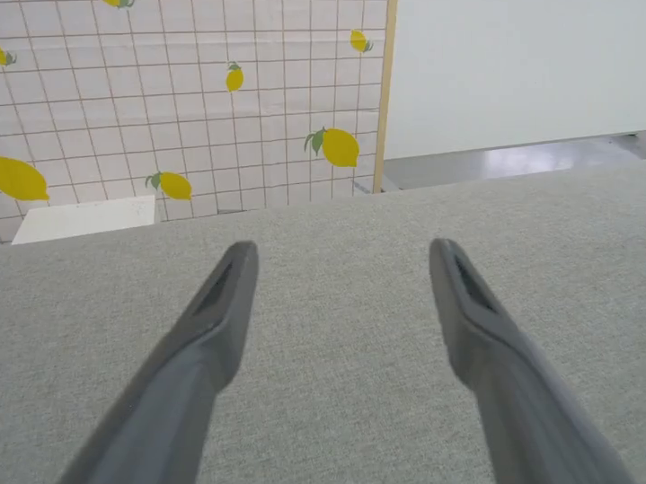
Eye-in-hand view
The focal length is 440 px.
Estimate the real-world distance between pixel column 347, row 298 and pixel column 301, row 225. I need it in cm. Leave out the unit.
10.2
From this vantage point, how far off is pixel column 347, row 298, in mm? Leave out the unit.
274
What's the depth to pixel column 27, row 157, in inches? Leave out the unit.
29.5
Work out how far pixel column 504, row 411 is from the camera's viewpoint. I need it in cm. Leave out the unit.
7.1
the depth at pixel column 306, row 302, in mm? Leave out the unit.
272
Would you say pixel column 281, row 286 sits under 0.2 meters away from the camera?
no
